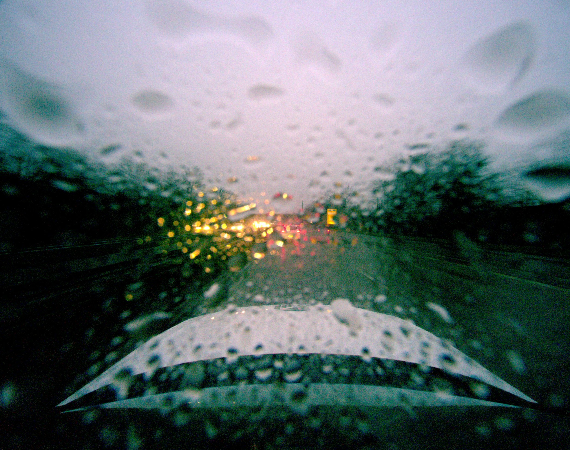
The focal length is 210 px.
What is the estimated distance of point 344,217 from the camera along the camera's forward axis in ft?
195

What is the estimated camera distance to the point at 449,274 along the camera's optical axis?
6.31 m

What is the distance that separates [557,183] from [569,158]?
2.14m

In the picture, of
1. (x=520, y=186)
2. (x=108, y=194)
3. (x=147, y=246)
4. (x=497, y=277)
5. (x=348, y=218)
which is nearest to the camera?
(x=147, y=246)

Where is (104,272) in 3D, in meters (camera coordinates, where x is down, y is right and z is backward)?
(0.87, -3.32, -3.83)

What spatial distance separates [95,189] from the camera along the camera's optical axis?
21845 mm

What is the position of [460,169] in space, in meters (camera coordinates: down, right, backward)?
(-5.97, 19.15, -23.78)

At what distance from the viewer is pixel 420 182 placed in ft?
92.8

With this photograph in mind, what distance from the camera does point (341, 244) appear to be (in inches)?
2343

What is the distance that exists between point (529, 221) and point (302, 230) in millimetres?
19010

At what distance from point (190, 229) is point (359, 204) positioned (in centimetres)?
4270

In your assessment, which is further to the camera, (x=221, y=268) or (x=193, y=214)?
(x=193, y=214)

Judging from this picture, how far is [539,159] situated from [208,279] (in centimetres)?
2414

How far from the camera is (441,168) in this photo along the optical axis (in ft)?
79.6

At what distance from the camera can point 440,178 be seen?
23963 mm

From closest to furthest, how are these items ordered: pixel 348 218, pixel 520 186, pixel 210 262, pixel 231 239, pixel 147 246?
pixel 147 246 < pixel 210 262 < pixel 231 239 < pixel 520 186 < pixel 348 218

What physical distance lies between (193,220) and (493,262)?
155 feet

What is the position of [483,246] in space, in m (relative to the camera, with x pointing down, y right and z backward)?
(1.47, 12.43, -13.66)

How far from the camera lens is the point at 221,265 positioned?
25.1 feet

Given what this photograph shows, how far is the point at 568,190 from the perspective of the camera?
14.7 metres

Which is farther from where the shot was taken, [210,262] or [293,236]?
[293,236]

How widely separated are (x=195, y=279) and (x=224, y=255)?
153 inches

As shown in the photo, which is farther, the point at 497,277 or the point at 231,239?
the point at 231,239
